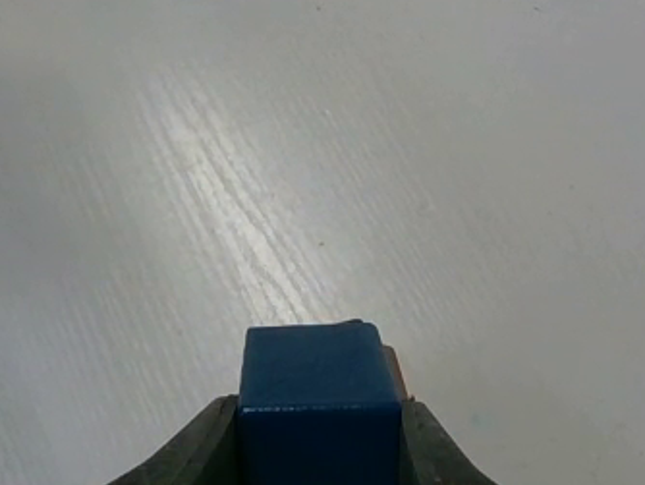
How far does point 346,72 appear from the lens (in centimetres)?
30.4

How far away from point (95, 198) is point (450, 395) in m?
0.15

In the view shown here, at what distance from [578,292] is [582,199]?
0.117 feet

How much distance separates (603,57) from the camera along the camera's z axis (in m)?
0.30

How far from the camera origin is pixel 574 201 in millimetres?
280

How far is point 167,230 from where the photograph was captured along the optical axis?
0.29 m

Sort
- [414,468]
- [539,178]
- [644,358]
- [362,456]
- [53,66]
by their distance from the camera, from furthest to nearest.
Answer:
1. [53,66]
2. [539,178]
3. [644,358]
4. [362,456]
5. [414,468]

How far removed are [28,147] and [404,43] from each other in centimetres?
15.2

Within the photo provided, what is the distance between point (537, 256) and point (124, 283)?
0.15 metres

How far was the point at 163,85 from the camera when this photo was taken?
12.08 inches

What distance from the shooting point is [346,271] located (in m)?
0.28

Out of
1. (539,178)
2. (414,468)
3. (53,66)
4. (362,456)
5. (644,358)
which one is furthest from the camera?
(53,66)

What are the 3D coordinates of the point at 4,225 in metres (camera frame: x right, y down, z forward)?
(-0.120, -0.006, 0.292)

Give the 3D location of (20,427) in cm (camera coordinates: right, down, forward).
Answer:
(-10.7, 6.6, 26.6)

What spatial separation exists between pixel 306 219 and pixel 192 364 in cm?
6.7

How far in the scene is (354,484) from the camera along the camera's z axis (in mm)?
135

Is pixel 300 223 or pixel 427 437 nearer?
pixel 427 437

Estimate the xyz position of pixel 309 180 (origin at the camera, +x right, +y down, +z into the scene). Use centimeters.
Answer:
(-0.4, -2.3, 29.0)

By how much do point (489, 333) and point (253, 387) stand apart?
145 millimetres

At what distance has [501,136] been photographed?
29.1cm

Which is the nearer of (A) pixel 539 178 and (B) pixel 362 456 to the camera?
(B) pixel 362 456

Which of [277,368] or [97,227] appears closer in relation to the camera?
[277,368]

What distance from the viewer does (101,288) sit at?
28.1 centimetres
